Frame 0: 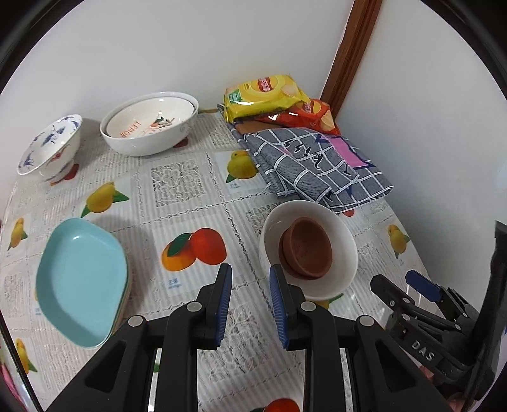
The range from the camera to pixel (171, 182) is 0.29 m.
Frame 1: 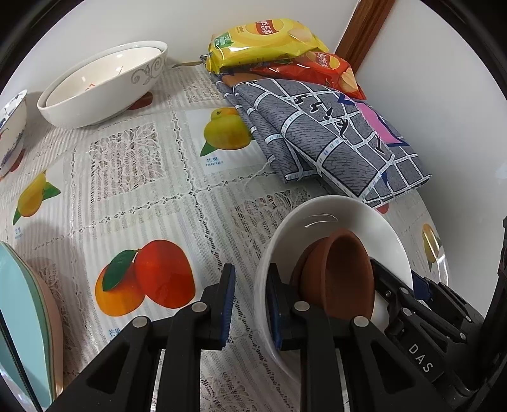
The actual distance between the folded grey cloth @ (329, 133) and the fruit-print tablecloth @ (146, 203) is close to 0.16 m.
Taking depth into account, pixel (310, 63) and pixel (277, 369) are 0.40 m apart.
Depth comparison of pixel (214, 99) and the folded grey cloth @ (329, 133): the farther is pixel (214, 99).
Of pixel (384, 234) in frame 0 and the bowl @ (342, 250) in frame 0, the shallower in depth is the bowl @ (342, 250) in frame 0.
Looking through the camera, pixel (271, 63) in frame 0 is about 0.39 m away.
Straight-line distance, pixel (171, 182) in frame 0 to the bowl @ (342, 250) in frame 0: 0.27 m.
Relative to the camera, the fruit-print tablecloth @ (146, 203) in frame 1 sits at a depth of 0.15 m.
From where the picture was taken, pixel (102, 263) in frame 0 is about 0.18 m away.
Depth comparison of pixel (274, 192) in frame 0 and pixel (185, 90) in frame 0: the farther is pixel (185, 90) in frame 0.
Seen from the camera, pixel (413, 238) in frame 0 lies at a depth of 0.41 m.
